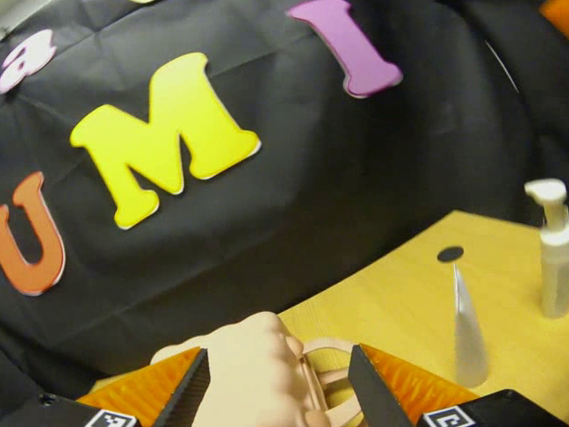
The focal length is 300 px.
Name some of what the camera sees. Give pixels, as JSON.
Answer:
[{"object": "slim clear tube", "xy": [468, 327]}, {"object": "white pump bottle", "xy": [554, 250]}]

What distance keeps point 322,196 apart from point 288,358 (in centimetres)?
36.7

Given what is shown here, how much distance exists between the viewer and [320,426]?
16.7 centimetres

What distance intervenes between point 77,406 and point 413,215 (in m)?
0.63

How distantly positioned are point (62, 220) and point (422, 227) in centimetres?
81.2

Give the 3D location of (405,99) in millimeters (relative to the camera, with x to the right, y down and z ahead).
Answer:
(261, -286, 540)

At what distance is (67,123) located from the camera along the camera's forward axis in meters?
0.48

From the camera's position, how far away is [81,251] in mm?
518

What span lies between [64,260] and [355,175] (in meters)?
0.68

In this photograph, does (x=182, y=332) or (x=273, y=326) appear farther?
(x=182, y=332)

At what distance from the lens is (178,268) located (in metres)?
0.54

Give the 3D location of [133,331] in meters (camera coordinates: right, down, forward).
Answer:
(-0.352, 0.305, 0.547)

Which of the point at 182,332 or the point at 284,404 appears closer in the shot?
the point at 284,404

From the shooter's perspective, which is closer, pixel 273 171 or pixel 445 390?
pixel 445 390

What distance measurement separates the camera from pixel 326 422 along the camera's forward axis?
175 millimetres

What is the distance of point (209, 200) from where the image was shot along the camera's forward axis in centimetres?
52.6

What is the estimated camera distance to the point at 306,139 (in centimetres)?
53.1

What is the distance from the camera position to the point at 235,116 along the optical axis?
0.51 metres
